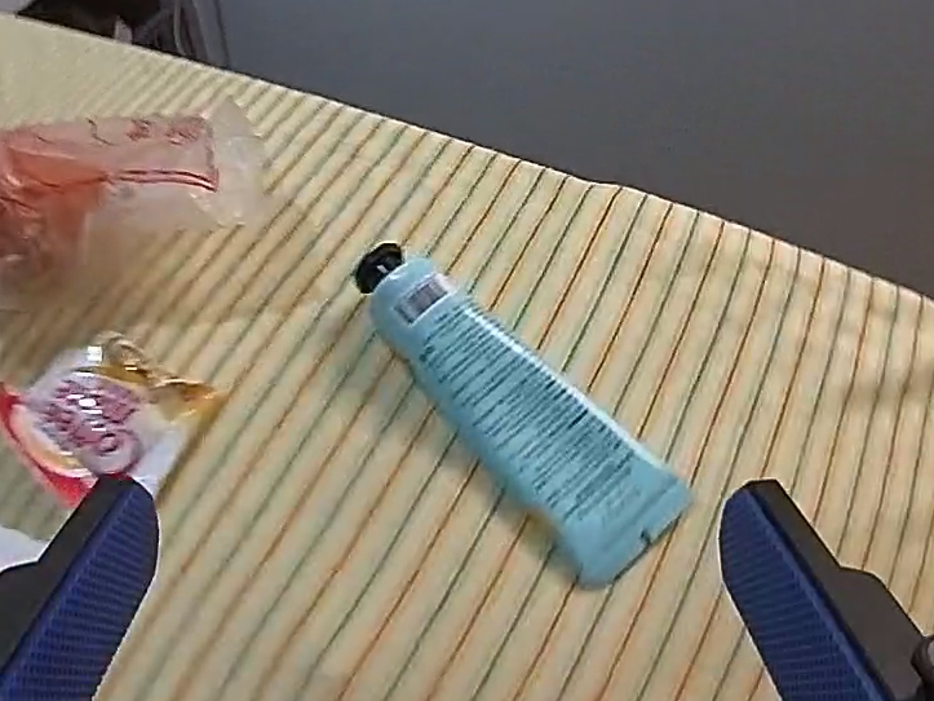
Q: In a horizontally flipped copy of this photo, is the blue tube to the left or right of the sachet at pixel (97, 419)? Return JSON.
A: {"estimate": "left"}
Q: If you guide a person sharing the camera's view toward the sachet at pixel (97, 419) by clock directions, with 12 straight ahead, is it closer to 9 o'clock or 3 o'clock? Return JSON.
A: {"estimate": "9 o'clock"}
